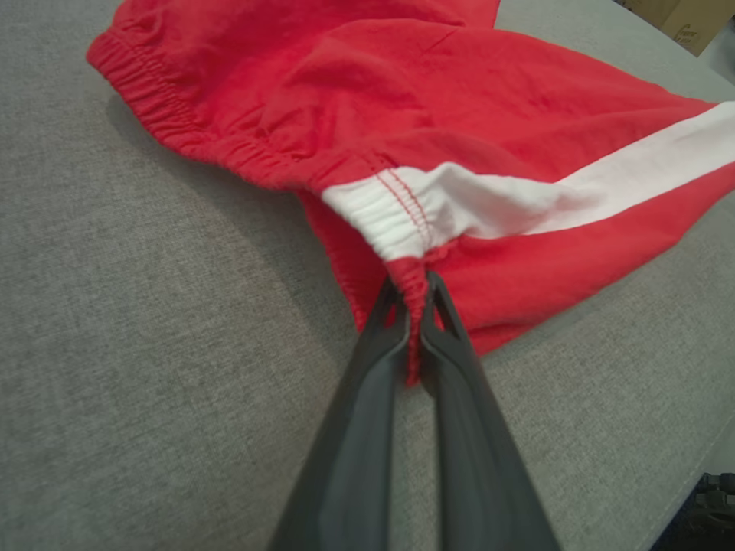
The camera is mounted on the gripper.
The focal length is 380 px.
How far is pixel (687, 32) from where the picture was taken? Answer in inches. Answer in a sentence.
It's roughly 33.5 inches from the lens.

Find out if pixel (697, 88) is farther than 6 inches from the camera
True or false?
true

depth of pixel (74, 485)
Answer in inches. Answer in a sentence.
Pixel (74, 485) sits about 3.8 inches away.

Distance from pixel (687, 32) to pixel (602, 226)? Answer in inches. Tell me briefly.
~46.9 inches

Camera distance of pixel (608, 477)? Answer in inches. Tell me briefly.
5.0 inches or so.

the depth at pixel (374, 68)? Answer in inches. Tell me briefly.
About 7.0 inches.

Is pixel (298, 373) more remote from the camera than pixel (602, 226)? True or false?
false

